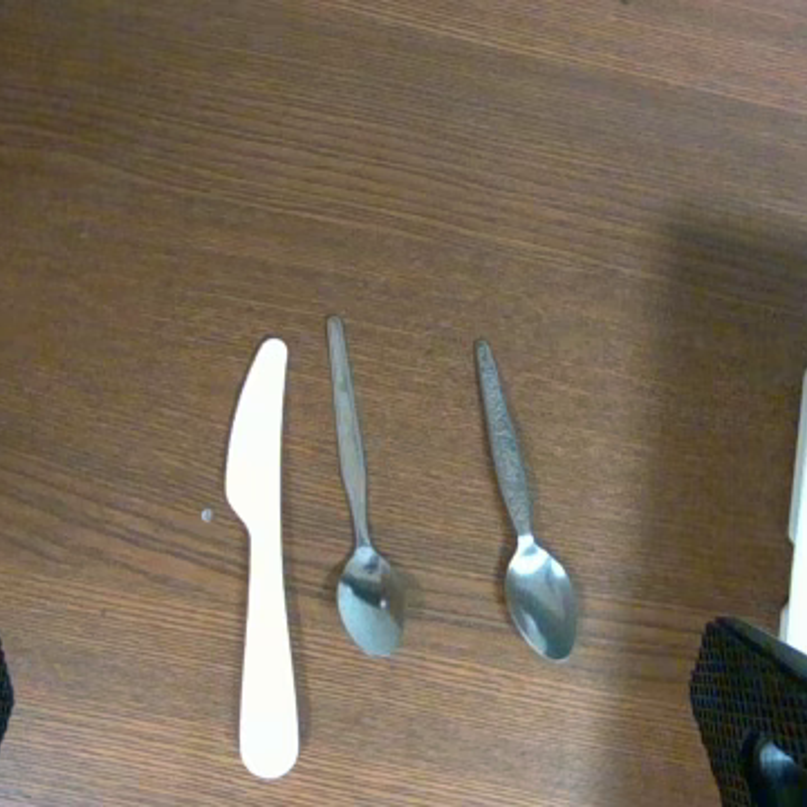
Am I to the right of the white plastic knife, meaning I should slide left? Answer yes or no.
yes
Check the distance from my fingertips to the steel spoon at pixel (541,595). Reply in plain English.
That's about 22.0 cm.
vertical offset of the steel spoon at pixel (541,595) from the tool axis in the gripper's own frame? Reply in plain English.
You'd move 12.8 cm down.
